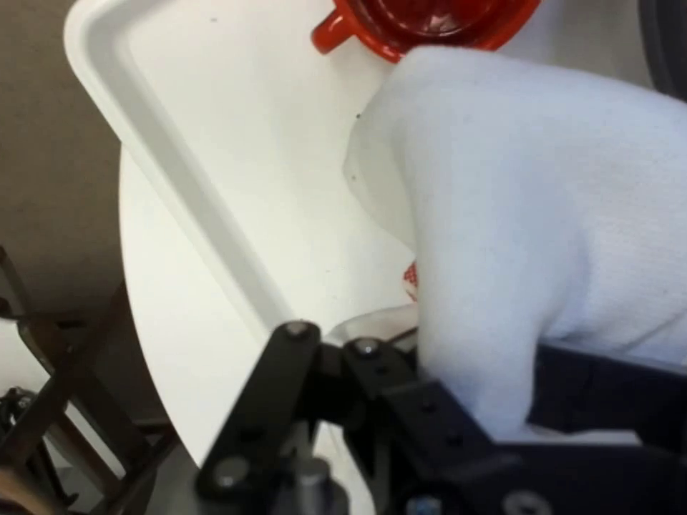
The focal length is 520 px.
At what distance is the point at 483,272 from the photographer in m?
0.124

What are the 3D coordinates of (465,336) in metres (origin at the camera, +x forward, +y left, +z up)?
(0.118, -0.028, -0.018)

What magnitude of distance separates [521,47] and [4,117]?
128.8cm

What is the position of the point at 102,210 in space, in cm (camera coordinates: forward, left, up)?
(130.0, 57.0, 11.2)

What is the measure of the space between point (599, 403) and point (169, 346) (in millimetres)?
403

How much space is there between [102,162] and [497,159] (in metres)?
1.260

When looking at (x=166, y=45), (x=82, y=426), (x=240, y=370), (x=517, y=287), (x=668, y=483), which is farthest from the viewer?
(x=82, y=426)

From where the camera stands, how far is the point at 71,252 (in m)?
1.383

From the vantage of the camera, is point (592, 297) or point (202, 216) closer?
point (592, 297)

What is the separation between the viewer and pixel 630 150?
5.36 inches

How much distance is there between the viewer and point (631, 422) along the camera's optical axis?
0.089 metres

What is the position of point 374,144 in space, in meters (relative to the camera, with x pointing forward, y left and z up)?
(0.156, -0.009, 0.034)

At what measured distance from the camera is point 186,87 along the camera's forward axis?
1.084 ft

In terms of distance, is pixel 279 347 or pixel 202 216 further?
pixel 202 216

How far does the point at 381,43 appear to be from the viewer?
0.735ft

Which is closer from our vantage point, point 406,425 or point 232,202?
point 406,425

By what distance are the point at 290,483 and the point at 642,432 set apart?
60 millimetres

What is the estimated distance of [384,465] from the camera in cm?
10.4

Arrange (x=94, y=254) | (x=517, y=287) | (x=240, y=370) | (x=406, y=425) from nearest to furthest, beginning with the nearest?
(x=406, y=425)
(x=517, y=287)
(x=240, y=370)
(x=94, y=254)

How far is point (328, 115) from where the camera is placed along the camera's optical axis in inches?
12.64

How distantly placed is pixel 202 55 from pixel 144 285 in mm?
187

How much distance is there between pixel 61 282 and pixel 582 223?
60.19 inches

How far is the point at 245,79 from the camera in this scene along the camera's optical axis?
0.321m
